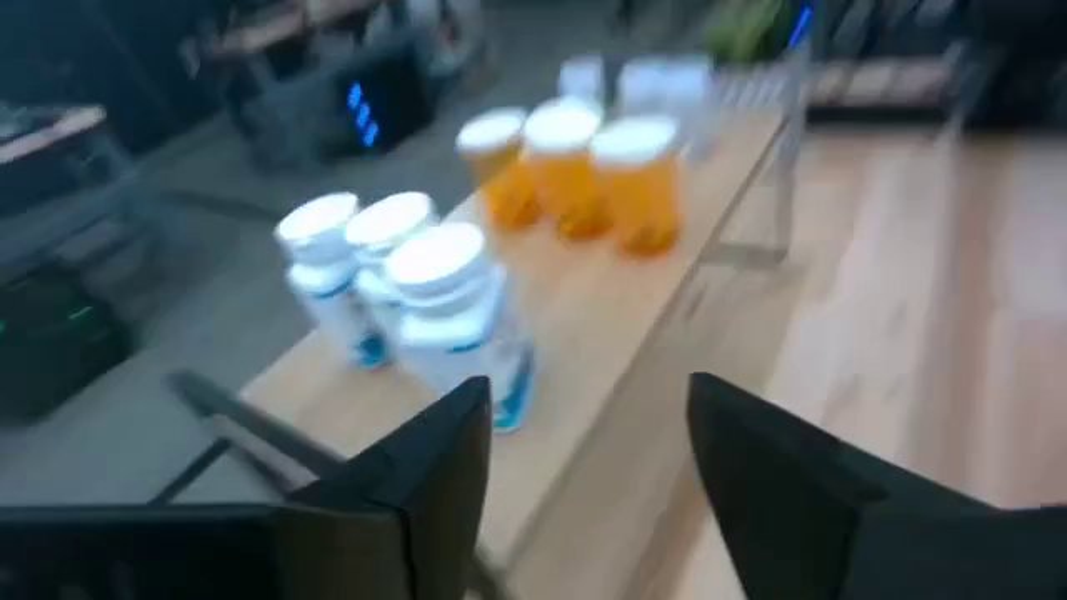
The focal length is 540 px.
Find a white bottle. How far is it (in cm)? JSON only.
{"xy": [309, 232], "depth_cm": 24.7}
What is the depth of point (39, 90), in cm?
323.1
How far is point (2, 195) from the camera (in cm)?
234.7
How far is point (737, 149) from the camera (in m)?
0.384
